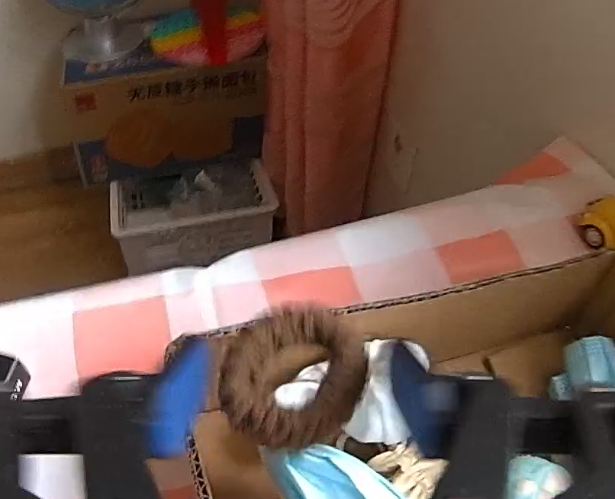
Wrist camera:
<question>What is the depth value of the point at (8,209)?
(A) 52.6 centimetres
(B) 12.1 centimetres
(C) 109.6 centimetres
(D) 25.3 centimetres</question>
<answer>(C) 109.6 centimetres</answer>
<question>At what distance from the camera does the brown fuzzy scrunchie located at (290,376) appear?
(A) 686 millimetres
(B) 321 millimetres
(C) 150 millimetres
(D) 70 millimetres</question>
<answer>(C) 150 millimetres</answer>
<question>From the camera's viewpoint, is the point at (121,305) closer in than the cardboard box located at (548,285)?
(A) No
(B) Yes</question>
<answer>(A) No</answer>
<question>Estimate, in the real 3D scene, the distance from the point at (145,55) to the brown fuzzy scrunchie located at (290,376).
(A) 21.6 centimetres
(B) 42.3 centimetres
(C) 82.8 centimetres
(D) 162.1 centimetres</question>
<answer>(C) 82.8 centimetres</answer>
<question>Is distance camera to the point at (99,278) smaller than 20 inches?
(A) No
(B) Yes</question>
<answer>(A) No</answer>
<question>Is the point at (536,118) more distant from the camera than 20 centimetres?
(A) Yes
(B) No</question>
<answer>(A) Yes</answer>
